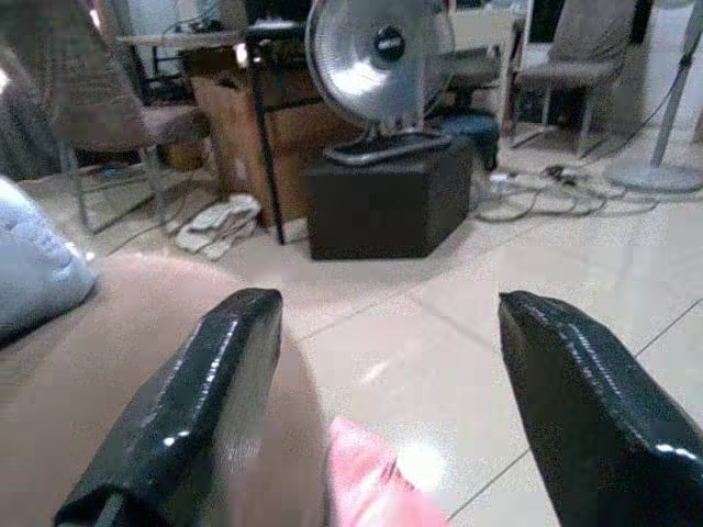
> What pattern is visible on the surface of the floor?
The floor is marked by thin, straight lines that divide it into large, pale tiles.
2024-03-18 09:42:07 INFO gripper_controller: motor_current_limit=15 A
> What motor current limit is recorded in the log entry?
The recorded motor current limit is 15 A.
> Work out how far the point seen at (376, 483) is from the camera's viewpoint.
The distance between the lens and the point seen at (376, 483) is 42.5 cm.
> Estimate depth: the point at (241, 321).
The depth of the point at (241, 321) is 7.8 cm.
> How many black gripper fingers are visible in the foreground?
Two black gripper fingers are visible in the foreground.
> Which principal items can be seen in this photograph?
The photograph shows a silver fan, a dark box, chairs, cables, a white cloth and a piece of pink fabric.
